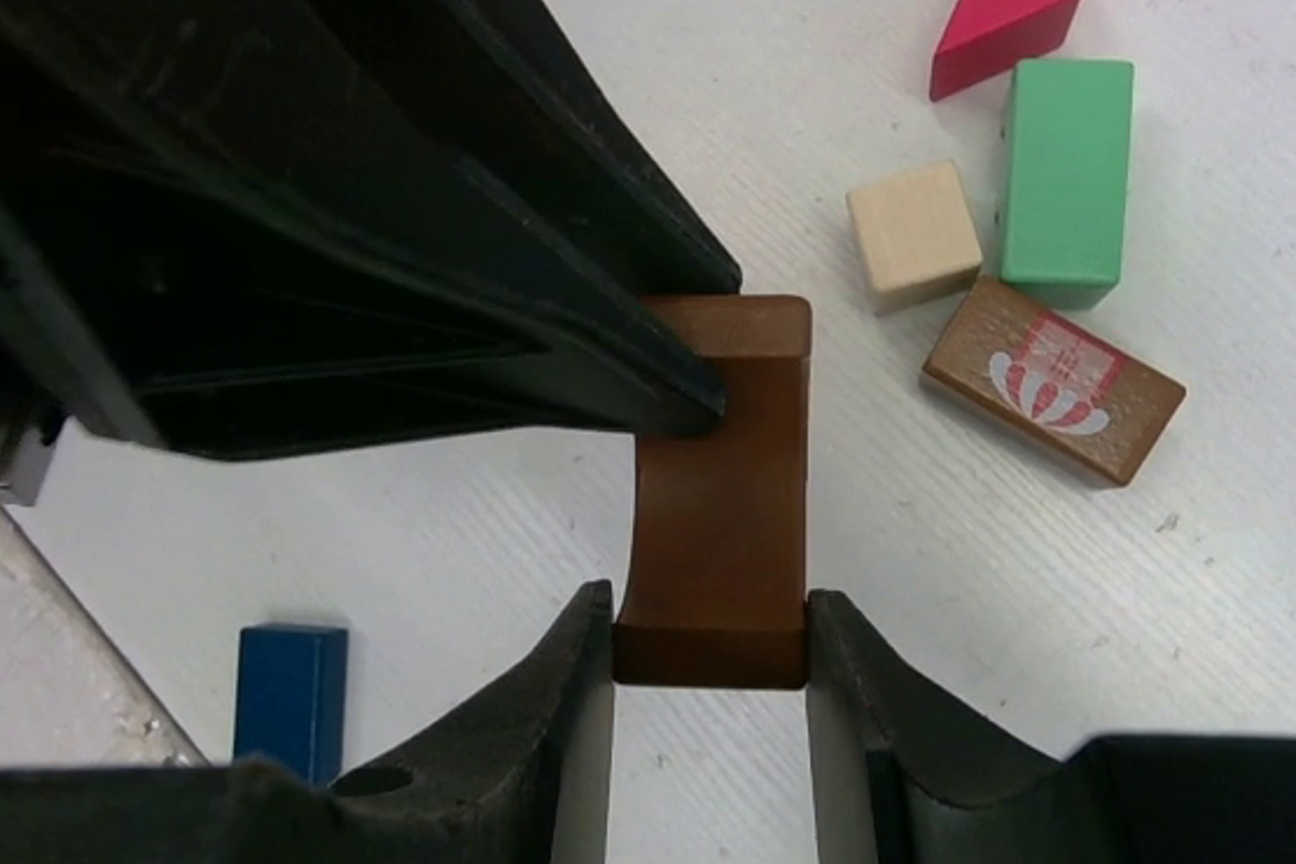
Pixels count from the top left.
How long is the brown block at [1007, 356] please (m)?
approximately 0.06 m

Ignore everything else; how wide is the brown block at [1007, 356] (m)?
approximately 0.03 m

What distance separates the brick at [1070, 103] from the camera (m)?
approximately 0.23 m

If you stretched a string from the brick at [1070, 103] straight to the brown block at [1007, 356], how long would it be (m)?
approximately 0.07 m

